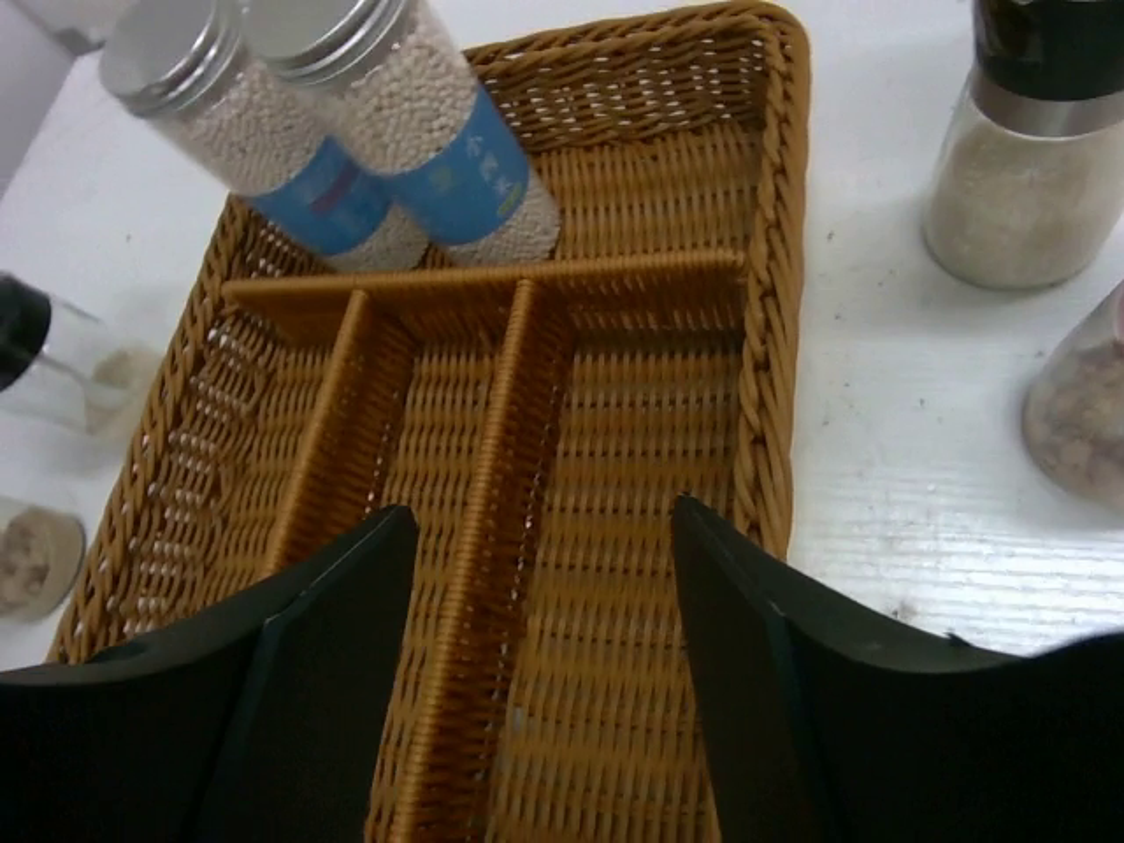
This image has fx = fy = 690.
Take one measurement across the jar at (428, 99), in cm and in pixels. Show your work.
Actual span: about 5.5 cm
Edge pixels: (361, 164), (466, 64)
Apparent span = sqrt((466 - 361)^2 + (164 - 64)^2) = 145 px
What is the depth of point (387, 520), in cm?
12.9
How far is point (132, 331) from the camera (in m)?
0.459
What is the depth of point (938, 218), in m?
0.260
